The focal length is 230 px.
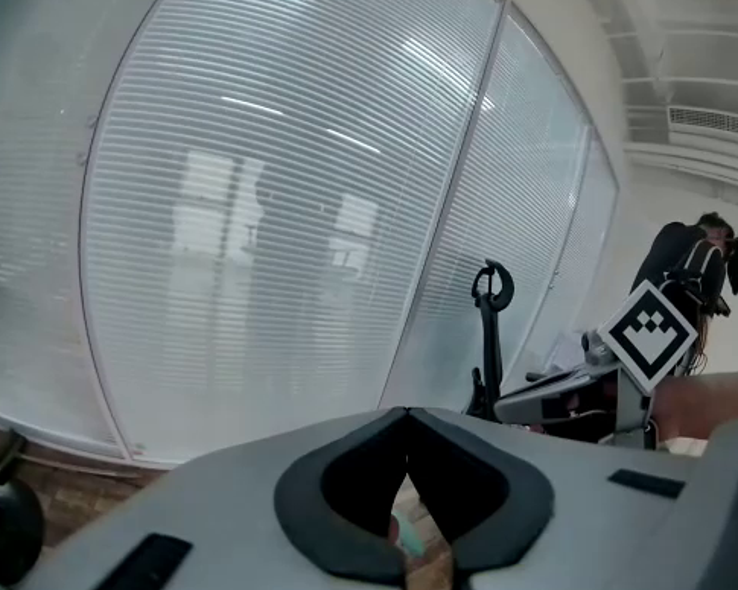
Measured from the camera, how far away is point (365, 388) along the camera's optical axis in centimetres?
95.6

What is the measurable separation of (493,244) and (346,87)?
86.7 centimetres

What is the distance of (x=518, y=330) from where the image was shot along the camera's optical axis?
1319 millimetres

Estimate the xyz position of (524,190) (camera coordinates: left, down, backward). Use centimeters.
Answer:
(-76.1, -53.4, -93.1)

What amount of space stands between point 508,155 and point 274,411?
1.47 meters

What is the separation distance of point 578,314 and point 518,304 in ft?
4.85

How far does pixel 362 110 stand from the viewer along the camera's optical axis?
0.59m

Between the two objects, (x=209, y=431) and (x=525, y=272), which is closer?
(x=209, y=431)

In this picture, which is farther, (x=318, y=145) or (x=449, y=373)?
(x=449, y=373)

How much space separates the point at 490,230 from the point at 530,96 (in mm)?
759

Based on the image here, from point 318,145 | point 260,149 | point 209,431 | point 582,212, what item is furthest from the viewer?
point 582,212

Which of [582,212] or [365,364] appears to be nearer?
[365,364]

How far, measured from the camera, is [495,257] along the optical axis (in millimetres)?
996

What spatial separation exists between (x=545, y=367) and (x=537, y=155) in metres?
1.94

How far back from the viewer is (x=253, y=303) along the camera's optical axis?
0.67 m

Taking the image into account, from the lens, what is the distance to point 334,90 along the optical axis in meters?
0.54

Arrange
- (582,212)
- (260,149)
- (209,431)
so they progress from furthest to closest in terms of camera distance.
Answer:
1. (582,212)
2. (209,431)
3. (260,149)

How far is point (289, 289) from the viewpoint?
705mm

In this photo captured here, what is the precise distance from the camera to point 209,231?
0.56m

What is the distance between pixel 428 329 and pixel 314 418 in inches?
24.53

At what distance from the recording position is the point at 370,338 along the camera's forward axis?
878 mm

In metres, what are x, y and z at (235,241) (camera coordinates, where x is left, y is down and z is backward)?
(0.373, -0.148, -0.600)

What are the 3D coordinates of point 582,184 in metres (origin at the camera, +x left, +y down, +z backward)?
(-1.518, -0.828, -1.148)
